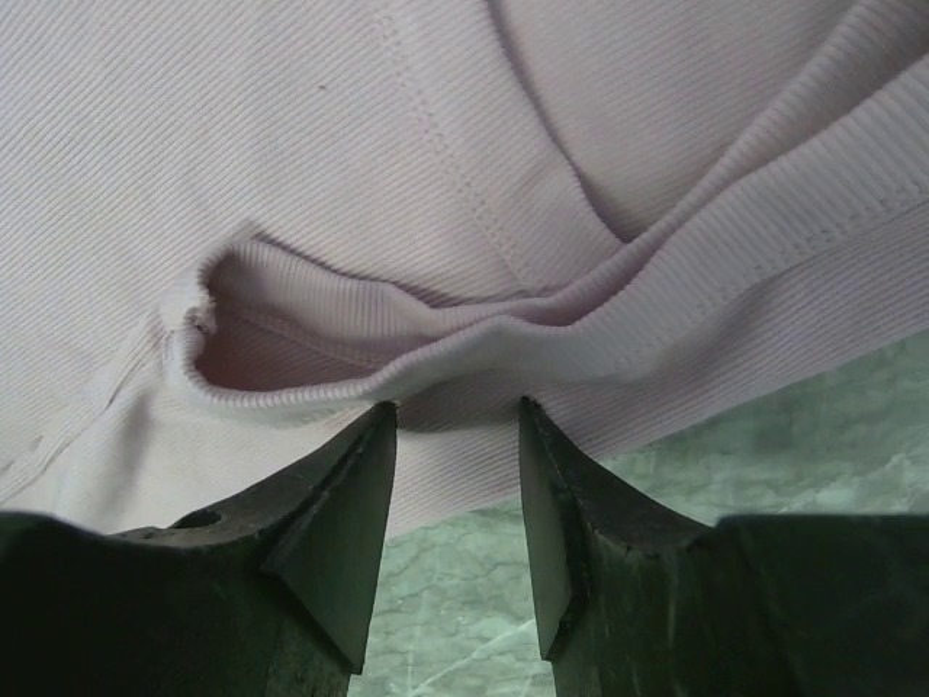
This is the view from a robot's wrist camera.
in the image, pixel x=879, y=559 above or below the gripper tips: below
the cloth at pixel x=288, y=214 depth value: 14 cm
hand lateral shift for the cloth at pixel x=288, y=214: 4 cm left
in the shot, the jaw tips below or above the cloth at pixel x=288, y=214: below
